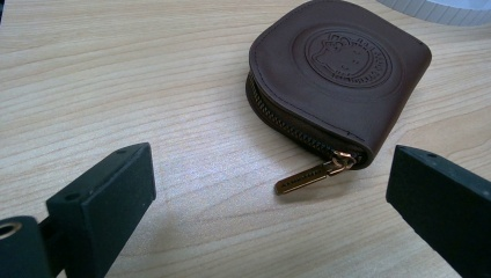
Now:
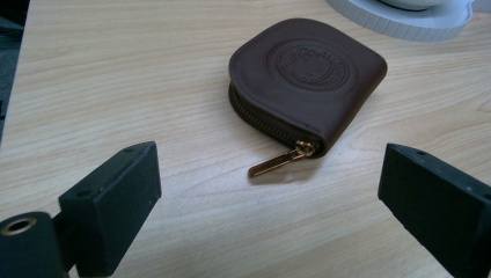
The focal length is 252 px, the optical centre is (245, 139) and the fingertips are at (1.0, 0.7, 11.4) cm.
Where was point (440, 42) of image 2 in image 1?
[479, 26]
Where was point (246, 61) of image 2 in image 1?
[268, 52]
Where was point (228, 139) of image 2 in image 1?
[249, 146]
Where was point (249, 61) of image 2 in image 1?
[272, 52]
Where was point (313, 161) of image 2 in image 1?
[350, 173]
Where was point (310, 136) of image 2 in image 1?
[351, 145]
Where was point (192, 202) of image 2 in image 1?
[207, 227]
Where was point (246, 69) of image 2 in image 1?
[269, 61]
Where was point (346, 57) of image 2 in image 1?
[386, 46]
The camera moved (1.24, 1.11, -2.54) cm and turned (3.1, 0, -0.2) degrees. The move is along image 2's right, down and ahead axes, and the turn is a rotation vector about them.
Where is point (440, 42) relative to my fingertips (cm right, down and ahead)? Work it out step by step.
Same point in image 1: (479, 26)
Lens distortion: small
Corrected for the turn = (479, 26) rotated by (-3.1, 0, 0.2) degrees = (474, 43)
Disparity in x = 474 - 440 = 34 px
Pixels from centre = 474 - 245 = 229 px
Depth = (focal length * move right - pixels from centre * move ahead) / disparity = (252 * 1.24 - 229 * (-2.54)) / 34 = (312.48 - (-581.66)) / 34 = 894.14 / 34 = 26.3 cm
Right of the camera: about 20.6 cm
Down from the camera: about -10.2 cm
From the fingertips = (right, down, depth) - fingertips = (20.6, -10.2, 26.3) - (1.0, 0.7, 11.4) = (19.6, -10.9, 14.9) cm
Between the fingers? no
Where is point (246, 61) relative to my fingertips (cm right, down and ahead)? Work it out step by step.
Same point in image 1: (268, 52)
Lens distortion: small
Corrected for the turn = (268, 52) rotated by (-3.1, 0, 0.2) degrees = (268, 67)
Disparity in x = 268 - 246 = 22 px
Pixels from centre = 268 - 245 = 23 px
Depth = (focal length * move right - pixels from centre * move ahead) / disparity = (252 * 1.24 - 23 * (-2.54)) / 22 = (312.48 - (-58.42)) / 22 = 370.9 / 22 = 16.9 cm
Right of the camera = (x - centre x) * depth / focal length = (246 - 245) * 16.9 / 252 = 0.1 cm
Down from the camera = (y - centre y) * depth / focal length = (61 - 139) * 16.9 / 252 = -5.2 cm
From the fingertips = (right, down, depth) - fingertips = (0.1, -5.2, 16.9) - (1.0, 0.7, 11.4) = (-0.9, -5.9, 5.5) cm
Between the fingers? no
